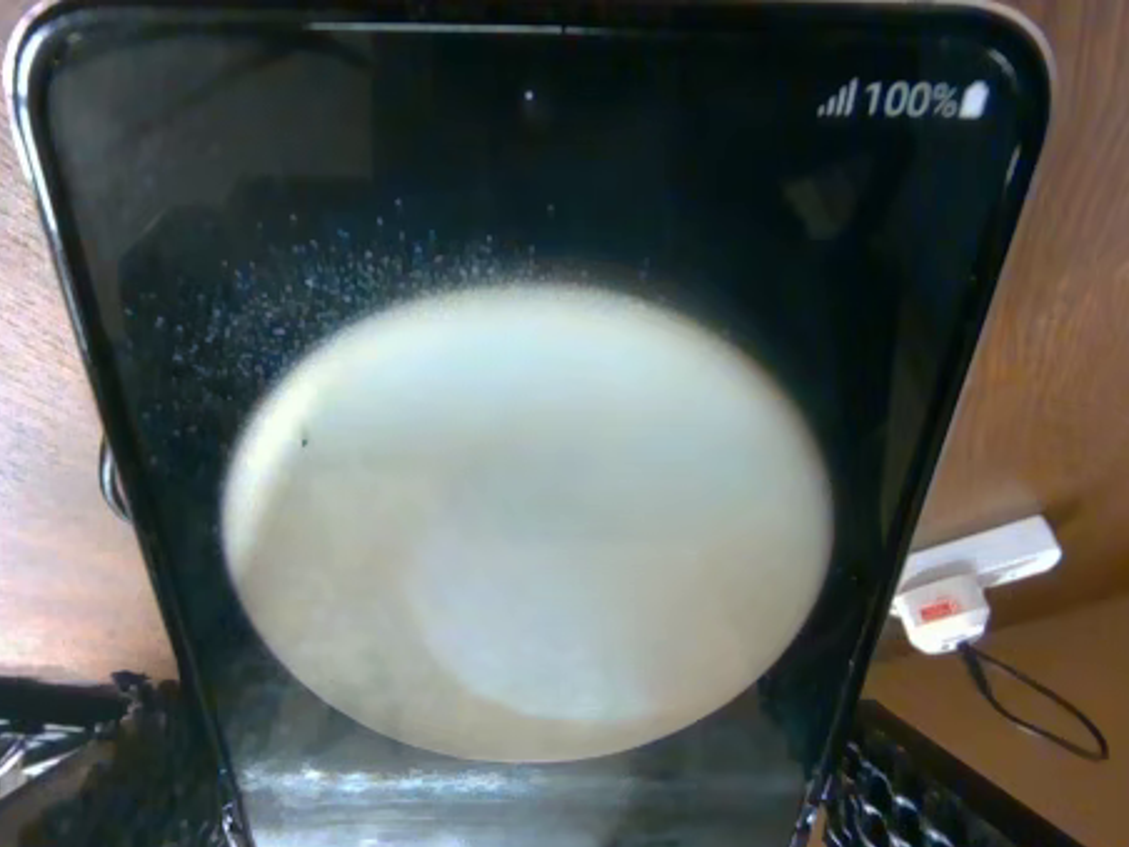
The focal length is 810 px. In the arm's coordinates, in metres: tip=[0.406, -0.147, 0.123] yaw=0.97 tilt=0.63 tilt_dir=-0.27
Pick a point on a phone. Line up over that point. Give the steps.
Phone: pixel (750, 163)
Where the gripper would land: (530, 737)
Gap right in the picture ≈ 0.024 m
Gap up in the picture ≈ 0.057 m
Picture right, in the arm's axes = (cos(yaw), sin(yaw)) = (cos(0.97), sin(0.97)) = (0.565, 0.825)
Picture up, in the arm's axes = (-sin(yaw), cos(yaw)) = (-0.825, 0.565)
Move = gap right × picture right + gap up × picture up = 0.024 × (0.565, 0.825) + 0.057 × (-0.825, 0.565) = (-0.033, 0.052) m
Goal = tip + move = (0.406, -0.147) + (-0.033, 0.052) = (0.373, -0.095) m
Distance to move = √((-0.033)² + 0.052²) = 0.062 m
Lined up before the move (within 0.02 m)? 0.062 ≥ 0.02, so no
